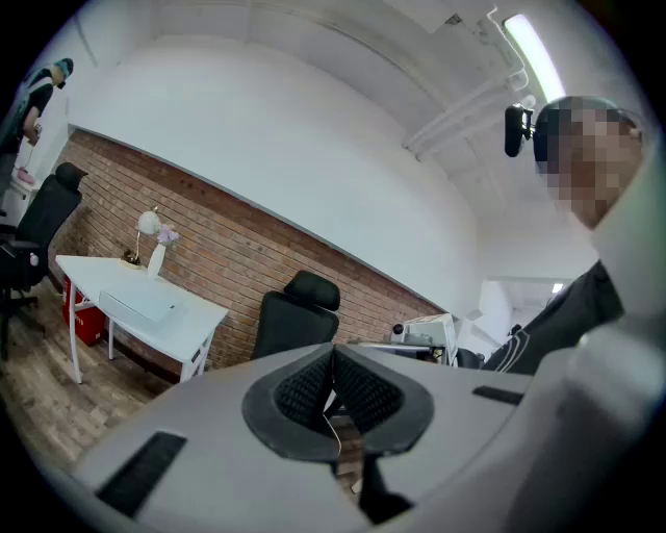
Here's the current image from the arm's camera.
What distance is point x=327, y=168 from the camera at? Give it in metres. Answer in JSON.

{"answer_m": 1.015}

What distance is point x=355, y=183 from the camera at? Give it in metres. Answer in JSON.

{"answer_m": 1.101}

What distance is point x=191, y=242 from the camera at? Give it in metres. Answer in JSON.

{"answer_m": 0.805}

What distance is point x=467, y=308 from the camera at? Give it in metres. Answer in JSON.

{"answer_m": 1.799}

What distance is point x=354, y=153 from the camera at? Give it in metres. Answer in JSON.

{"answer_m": 1.102}

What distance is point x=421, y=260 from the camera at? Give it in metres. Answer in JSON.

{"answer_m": 1.373}

